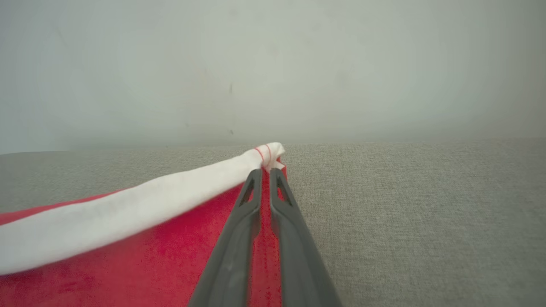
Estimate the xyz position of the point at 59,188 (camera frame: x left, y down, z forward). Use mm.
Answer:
(248, 41, 235)

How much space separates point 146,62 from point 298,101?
24.4 cm

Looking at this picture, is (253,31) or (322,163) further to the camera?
(253,31)

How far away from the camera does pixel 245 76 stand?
12.57 inches

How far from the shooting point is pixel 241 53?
29.5cm

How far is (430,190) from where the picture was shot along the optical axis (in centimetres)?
17.9

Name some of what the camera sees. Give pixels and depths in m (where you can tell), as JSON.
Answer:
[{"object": "garment", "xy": [107, 264]}, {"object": "pale wall", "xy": [273, 64], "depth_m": 0.301}]

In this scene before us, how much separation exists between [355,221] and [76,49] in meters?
0.46

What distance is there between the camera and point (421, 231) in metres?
0.15

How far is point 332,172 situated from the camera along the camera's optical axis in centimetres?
20.9

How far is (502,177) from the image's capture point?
0.18m

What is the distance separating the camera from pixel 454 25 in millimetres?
239

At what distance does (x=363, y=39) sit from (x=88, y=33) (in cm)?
38.9

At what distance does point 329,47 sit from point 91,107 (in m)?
0.45

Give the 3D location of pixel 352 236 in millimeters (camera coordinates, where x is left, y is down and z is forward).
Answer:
(-59, 62, 154)

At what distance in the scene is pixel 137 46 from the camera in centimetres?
30.3

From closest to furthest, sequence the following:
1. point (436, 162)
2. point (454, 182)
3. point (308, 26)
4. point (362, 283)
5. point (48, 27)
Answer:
point (362, 283) → point (454, 182) → point (436, 162) → point (308, 26) → point (48, 27)

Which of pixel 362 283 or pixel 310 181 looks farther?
pixel 310 181
